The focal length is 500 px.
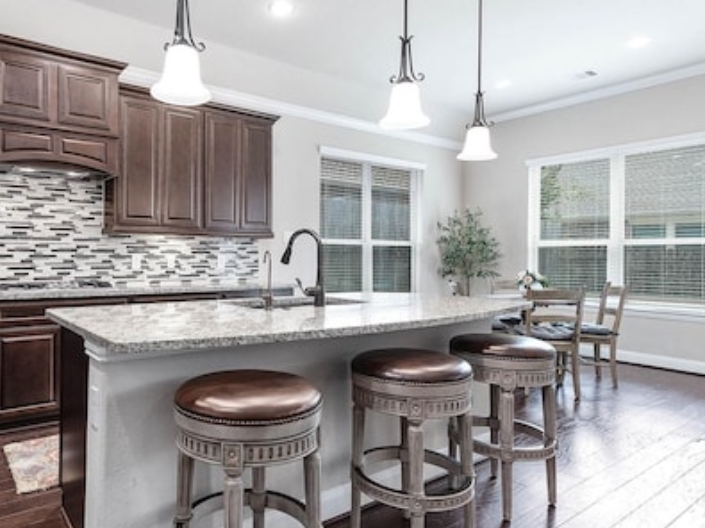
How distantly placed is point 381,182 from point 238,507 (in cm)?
508

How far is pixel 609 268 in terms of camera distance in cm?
595

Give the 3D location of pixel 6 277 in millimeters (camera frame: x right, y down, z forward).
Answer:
(-2527, 97, 3325)

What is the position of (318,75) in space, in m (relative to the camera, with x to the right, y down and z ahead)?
(-0.40, -2.02, 5.31)

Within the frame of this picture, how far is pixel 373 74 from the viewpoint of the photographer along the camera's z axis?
17.7ft

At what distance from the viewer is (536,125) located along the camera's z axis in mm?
6484

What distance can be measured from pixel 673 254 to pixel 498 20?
3100 millimetres

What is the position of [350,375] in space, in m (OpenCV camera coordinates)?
(-0.02, 0.48, 2.16)

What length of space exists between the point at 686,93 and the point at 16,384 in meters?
6.39

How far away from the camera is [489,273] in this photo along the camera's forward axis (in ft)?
21.8

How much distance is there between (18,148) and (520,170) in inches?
220

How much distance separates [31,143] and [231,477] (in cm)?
287

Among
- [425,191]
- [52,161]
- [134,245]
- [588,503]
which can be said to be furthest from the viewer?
[425,191]

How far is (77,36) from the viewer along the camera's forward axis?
11.9 feet

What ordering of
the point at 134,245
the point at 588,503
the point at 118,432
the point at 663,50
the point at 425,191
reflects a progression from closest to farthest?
1. the point at 118,432
2. the point at 588,503
3. the point at 134,245
4. the point at 663,50
5. the point at 425,191

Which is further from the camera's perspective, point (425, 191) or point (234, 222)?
point (425, 191)

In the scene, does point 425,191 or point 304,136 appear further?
point 425,191

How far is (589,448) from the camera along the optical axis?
3.23 meters

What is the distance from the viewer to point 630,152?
18.9ft

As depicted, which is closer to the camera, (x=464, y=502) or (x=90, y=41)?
(x=464, y=502)

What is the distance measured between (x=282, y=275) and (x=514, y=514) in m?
3.11

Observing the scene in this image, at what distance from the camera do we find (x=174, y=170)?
12.9 feet

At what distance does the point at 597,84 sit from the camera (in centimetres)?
581
